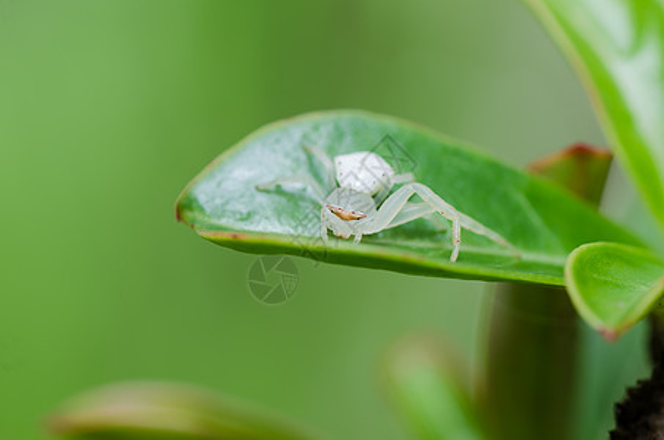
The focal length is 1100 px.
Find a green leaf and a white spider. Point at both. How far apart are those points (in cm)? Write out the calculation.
Green leaf: at (406, 244), depth ≈ 7.3 cm
White spider: at (374, 194), depth ≈ 8.4 cm
Difference across the image ≈ 0.4 cm
Depth difference = 8.4 - 7.3 = 1.1 cm
Total distance = √(difference across the image² + depth difference²) = √(0.4² + 1.1²) = 1.2 cm
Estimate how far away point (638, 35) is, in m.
0.08
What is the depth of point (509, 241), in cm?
7.2
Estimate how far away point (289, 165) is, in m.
0.07
